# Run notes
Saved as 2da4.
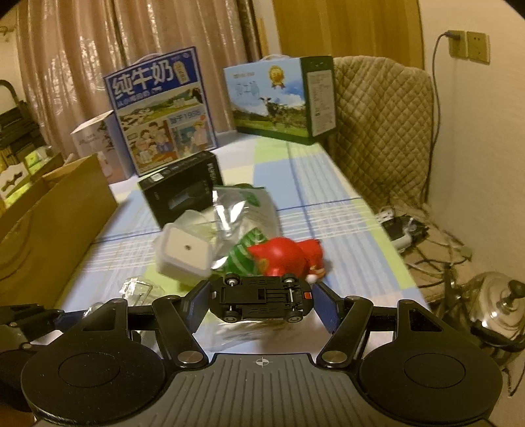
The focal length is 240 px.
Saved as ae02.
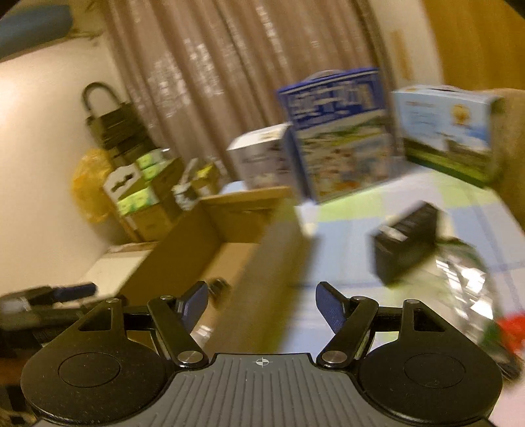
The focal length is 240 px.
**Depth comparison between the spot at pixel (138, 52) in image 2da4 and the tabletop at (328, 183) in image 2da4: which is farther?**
The spot at pixel (138, 52) in image 2da4, I'd say.

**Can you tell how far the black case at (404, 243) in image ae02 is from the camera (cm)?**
About 29.3 centimeters.

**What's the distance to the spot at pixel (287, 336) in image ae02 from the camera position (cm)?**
The depth is 33.4 centimeters.

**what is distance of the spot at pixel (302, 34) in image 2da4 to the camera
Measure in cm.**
It's roughly 54.3 centimeters from the lens.

